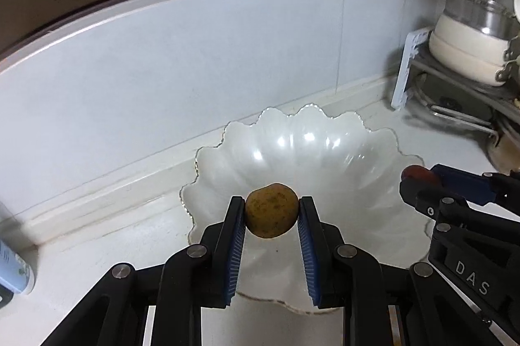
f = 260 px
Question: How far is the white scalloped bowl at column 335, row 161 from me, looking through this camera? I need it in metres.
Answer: The camera is 0.364 metres from the white scalloped bowl at column 335, row 161.

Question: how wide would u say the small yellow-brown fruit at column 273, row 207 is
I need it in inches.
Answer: It's about 0.9 inches across.

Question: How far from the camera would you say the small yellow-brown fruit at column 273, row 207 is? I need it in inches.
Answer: About 4.2 inches from the camera.

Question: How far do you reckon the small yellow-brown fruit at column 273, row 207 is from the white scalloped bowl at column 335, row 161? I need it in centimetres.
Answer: About 27.2 centimetres, straight-line.

